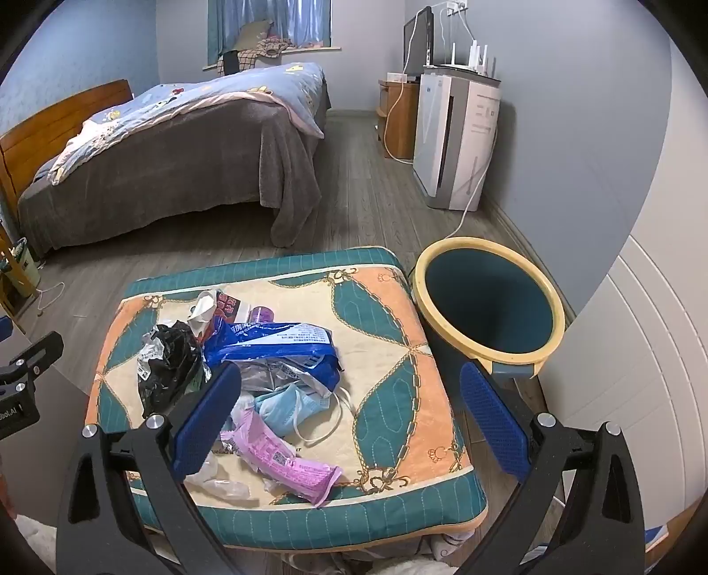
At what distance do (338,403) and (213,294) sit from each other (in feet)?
0.679

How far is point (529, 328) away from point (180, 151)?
3.436ft

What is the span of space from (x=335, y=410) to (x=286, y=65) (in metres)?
2.215

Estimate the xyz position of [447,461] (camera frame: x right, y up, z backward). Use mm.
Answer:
(99, -176, -225)

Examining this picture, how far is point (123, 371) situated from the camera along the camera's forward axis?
0.287m

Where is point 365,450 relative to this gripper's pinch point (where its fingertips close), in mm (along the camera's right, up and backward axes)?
(14, -125, -110)

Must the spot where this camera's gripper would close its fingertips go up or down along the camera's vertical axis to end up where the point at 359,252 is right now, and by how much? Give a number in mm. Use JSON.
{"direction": "up", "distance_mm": 97}

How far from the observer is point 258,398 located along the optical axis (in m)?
0.249

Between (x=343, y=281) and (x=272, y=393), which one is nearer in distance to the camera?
(x=272, y=393)

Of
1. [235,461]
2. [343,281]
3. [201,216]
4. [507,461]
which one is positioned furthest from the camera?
[201,216]

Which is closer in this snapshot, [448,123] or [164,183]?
[164,183]

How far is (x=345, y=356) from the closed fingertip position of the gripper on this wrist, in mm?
201

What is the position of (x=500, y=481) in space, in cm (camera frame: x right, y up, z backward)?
(29.1, -37.2, -36.8)

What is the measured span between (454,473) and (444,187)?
102.5 cm

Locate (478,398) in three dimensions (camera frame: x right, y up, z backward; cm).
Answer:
(4.8, -4.1, -8.8)

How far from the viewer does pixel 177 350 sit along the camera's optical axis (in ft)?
0.845

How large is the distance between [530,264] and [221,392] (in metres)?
0.499

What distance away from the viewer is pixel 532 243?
2.520 feet

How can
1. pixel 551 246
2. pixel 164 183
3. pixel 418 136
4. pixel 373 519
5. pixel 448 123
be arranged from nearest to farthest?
pixel 373 519, pixel 551 246, pixel 164 183, pixel 448 123, pixel 418 136

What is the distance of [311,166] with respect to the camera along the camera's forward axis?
2.826 ft

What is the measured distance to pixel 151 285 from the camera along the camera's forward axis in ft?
1.313

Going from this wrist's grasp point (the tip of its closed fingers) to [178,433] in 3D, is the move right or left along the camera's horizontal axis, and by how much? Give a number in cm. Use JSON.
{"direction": "left", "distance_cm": 5.0}

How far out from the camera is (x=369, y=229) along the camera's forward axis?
94.1 cm

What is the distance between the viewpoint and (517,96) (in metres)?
0.664

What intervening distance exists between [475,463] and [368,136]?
2.186 m

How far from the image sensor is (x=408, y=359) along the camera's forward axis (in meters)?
0.313

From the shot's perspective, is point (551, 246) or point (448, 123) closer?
point (551, 246)
